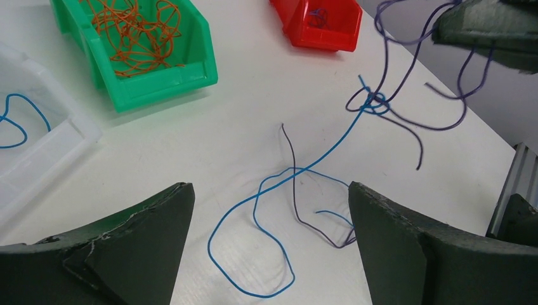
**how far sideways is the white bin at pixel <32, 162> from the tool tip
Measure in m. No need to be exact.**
0.18 m to the left

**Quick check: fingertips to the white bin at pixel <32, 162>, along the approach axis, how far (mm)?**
about 44 mm

